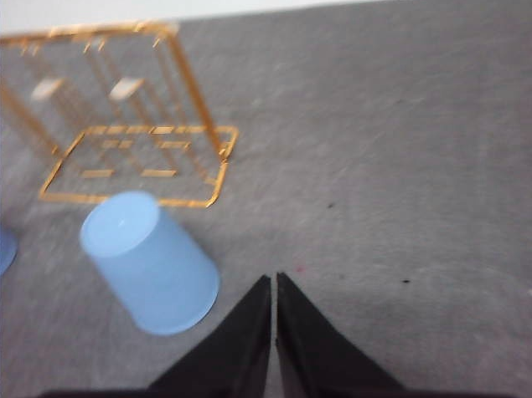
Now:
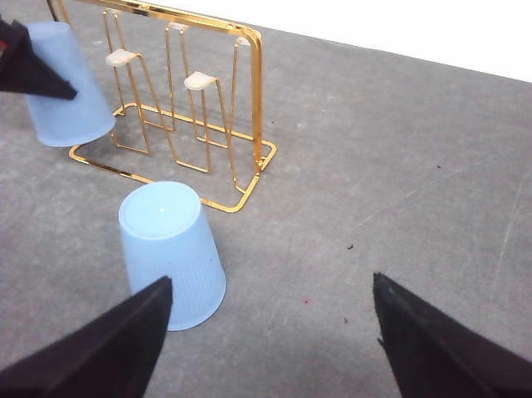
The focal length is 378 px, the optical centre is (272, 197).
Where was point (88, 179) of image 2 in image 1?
[63, 213]
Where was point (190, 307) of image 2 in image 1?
[185, 307]
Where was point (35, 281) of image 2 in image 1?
[36, 326]
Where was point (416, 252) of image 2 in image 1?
[396, 191]
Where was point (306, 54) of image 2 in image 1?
[245, 31]
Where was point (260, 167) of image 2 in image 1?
[224, 154]
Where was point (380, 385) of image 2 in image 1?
[388, 326]
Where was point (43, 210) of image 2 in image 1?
[27, 257]
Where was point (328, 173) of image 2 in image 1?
[294, 140]
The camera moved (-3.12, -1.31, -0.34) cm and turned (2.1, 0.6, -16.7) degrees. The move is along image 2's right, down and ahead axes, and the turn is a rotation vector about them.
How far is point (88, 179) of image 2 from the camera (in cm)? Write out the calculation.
In image 1: (63, 213)
Lens distortion: small
With the camera's turn undone = (63, 213) rotated by (-2.1, -0.6, 16.7) degrees = (60, 165)
Disparity in x = 60 - 88 = -28 px
Pixels from centre = 60 - 272 = -212 px
Depth = (focal length · move right - pixels from centre · move ahead) / disparity = (378 · (-3.12) - (-212) · (-0.34)) / (-28) = (-1179.36 - 72.08) / (-28) = -1251.44 / (-28) = 44.7 cm
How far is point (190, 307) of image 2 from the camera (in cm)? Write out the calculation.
In image 1: (185, 307)
Lens distortion: small
With the camera's turn undone = (185, 307) rotated by (-2.1, -0.6, 16.7) degrees = (150, 292)
Disparity in x = 150 - 190 = -40 px
Pixels from centre = 150 - 272 = -122 px
Depth = (focal length · move right - pixels from centre · move ahead) / disparity = (378 · (-3.12) - (-122) · (-0.34)) / (-40) = (-1179.36 - 41.48) / (-40) = -1220.84 / (-40) = 30.5 cm
